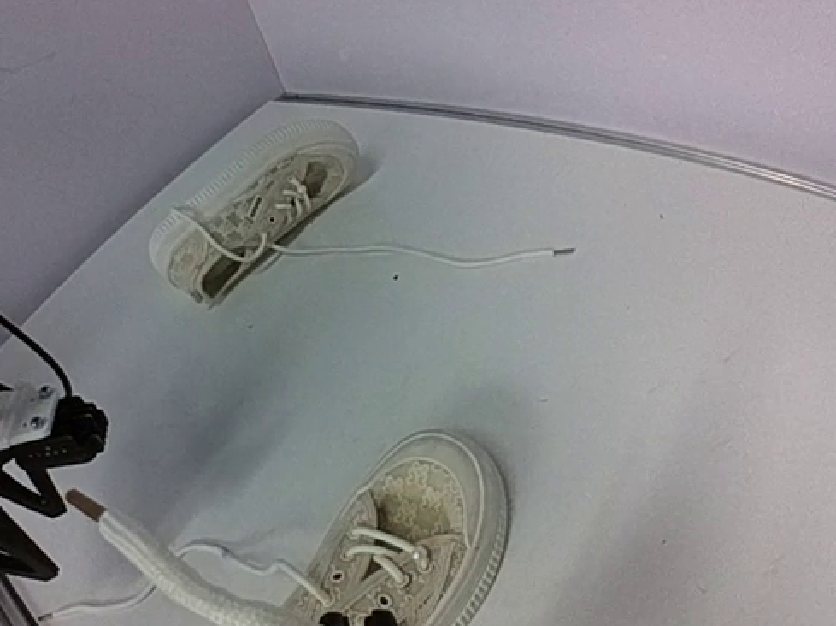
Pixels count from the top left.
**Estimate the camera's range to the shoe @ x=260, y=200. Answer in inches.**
22.4 in.

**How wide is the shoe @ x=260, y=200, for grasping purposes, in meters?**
0.094 m.

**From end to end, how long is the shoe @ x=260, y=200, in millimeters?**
242 mm.

